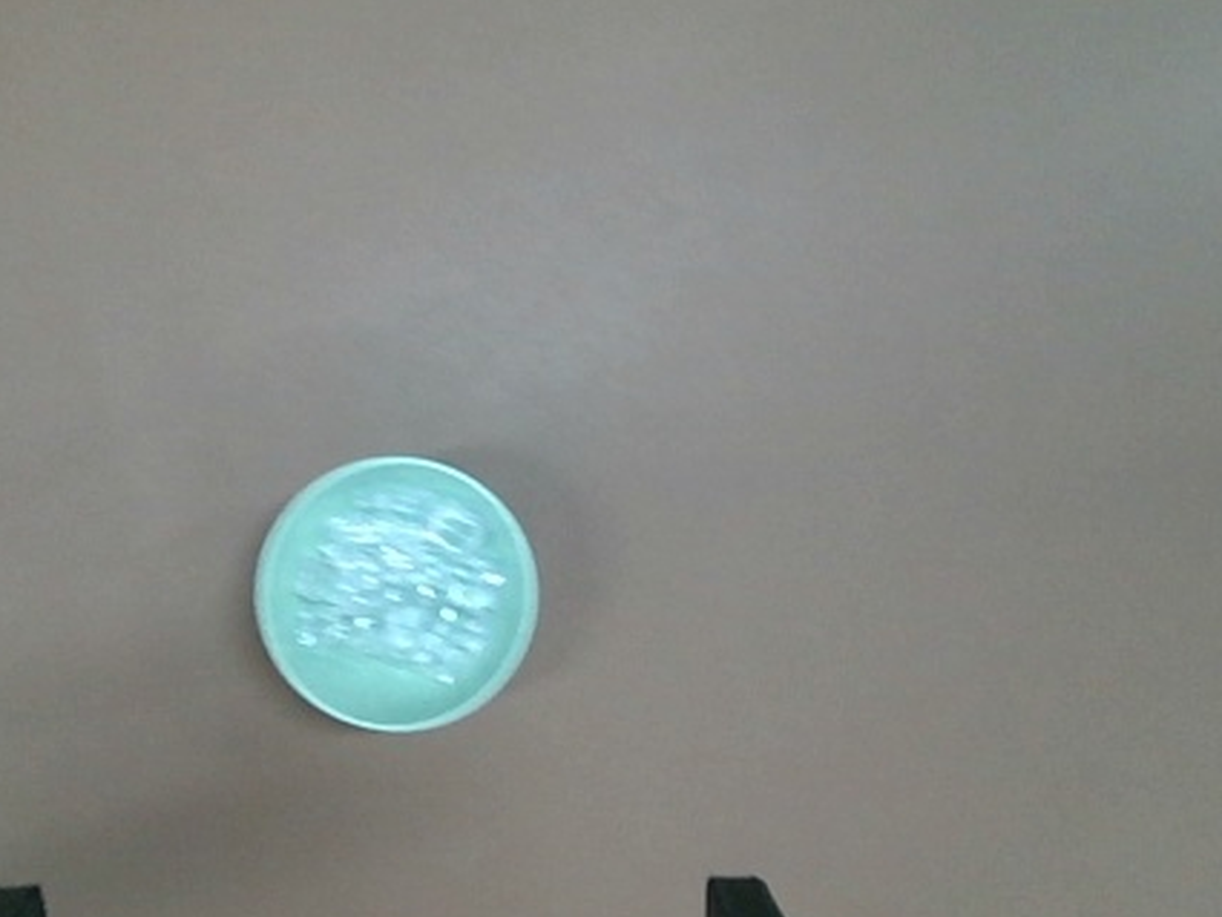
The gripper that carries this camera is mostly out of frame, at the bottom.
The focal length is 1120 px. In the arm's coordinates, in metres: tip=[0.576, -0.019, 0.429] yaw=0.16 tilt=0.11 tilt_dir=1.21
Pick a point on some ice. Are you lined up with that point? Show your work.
Ice: pixel (395, 584)
Going straight down, the gripper lands at: (379, 597)
Offset right in the picture ≈ 0.008 m
Offset up in the picture ≈ 0.007 m
Picture right, in the arm's axes = (cos(yaw), sin(yaw)) = (cos(0.16), sin(0.16)) = (0.987, 0.159)
Picture up, in the arm's axes = (-sin(yaw), cos(yaw)) = (-0.159, 0.987)
Move = offset right * picture right + offset up * picture up = 0.008 * (0.987, 0.159) + 0.007 * (-0.159, 0.987) = (0.007, 0.008) m
New position = tip + move = (0.576, -0.019) + (0.007, 0.008) = (0.583, -0.011) m
Length of the move = sqrt(0.007^2 + 0.008^2) = 0.011 m
Lined up (within 0.02 m)? 0.011 < 0.02, so yes
